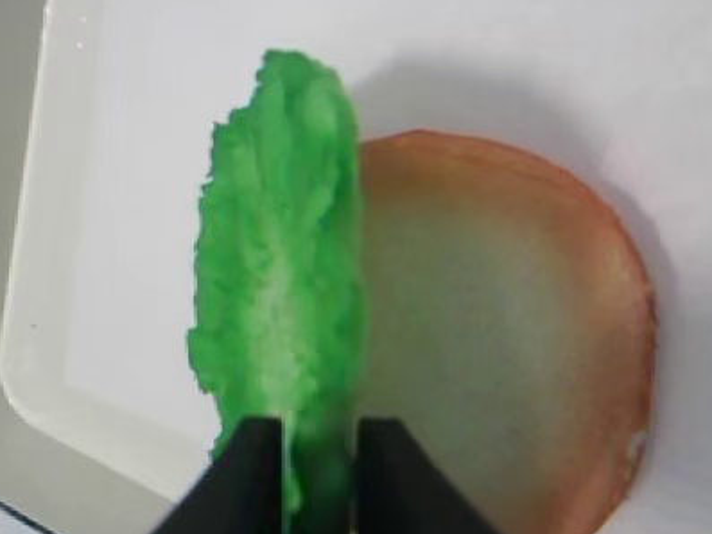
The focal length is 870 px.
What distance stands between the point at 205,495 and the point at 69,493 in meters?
0.165

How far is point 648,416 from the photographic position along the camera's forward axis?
0.182 metres

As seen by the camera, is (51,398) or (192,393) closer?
(192,393)

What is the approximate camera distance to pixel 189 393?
0.770ft

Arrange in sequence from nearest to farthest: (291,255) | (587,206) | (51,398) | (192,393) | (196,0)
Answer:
(291,255), (587,206), (196,0), (192,393), (51,398)

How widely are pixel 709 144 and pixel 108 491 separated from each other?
0.177 metres

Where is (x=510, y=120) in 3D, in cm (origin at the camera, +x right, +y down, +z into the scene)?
(3.2, -3.1, 18.7)

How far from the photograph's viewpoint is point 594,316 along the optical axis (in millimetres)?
170

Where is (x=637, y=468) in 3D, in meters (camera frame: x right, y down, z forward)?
(0.057, 0.041, 0.179)

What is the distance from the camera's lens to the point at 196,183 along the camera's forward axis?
0.728 feet

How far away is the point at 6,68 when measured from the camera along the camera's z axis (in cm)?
22.7

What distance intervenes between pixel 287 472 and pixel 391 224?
7.6 cm

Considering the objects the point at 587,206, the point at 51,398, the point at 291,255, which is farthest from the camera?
the point at 51,398

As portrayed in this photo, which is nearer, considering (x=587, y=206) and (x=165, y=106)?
(x=587, y=206)

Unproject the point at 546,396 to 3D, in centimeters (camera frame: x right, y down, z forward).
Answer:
(3.8, 2.6, 17.5)

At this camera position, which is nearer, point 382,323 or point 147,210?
point 382,323

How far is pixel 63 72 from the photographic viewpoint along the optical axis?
23.3 centimetres

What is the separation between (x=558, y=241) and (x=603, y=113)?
0.096 ft

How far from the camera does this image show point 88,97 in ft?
0.759

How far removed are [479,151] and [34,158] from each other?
0.425ft

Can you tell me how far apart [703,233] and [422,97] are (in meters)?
0.064

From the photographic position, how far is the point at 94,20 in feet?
0.743

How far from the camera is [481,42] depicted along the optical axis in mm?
187
